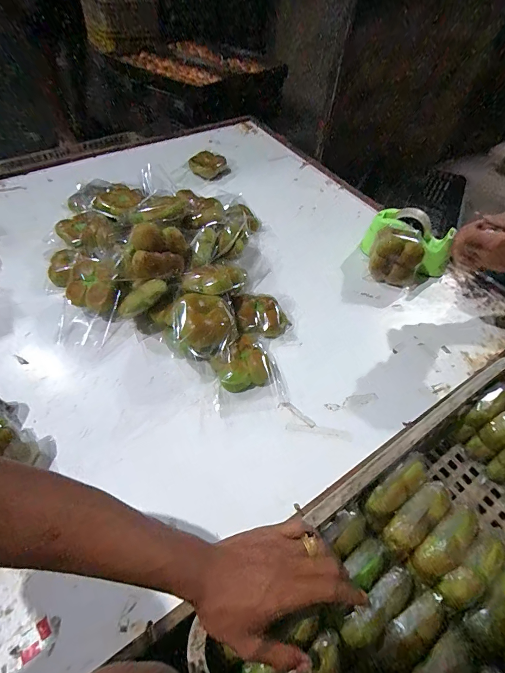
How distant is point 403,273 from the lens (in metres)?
0.793

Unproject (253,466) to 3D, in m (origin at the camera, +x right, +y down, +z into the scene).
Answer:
(0.002, 0.203, 0.537)

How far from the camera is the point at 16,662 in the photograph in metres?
0.385

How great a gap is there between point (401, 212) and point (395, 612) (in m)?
0.760

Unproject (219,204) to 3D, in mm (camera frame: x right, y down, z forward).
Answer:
(-74, -298, 778)

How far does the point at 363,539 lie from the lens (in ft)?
1.335

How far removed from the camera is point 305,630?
13.68 inches

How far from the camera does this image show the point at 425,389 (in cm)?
63.2

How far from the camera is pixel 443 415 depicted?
1.543 feet

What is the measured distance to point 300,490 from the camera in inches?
20.12

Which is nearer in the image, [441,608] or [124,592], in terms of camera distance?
[441,608]

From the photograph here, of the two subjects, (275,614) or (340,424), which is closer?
(275,614)

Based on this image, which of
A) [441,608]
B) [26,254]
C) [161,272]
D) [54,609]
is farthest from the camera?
[26,254]

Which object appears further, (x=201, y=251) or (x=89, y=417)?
(x=201, y=251)

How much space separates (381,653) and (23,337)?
72.3cm

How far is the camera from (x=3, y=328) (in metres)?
0.676

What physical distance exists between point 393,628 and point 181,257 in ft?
2.064

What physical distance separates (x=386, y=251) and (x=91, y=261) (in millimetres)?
630

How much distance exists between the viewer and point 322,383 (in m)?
0.633

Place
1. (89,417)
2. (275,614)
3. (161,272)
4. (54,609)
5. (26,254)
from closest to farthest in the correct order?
1. (275,614)
2. (54,609)
3. (89,417)
4. (161,272)
5. (26,254)

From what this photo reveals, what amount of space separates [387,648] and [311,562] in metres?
0.123

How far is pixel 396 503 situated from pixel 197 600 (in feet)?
0.862

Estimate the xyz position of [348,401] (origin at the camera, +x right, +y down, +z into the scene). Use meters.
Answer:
(0.171, 0.115, 0.608)
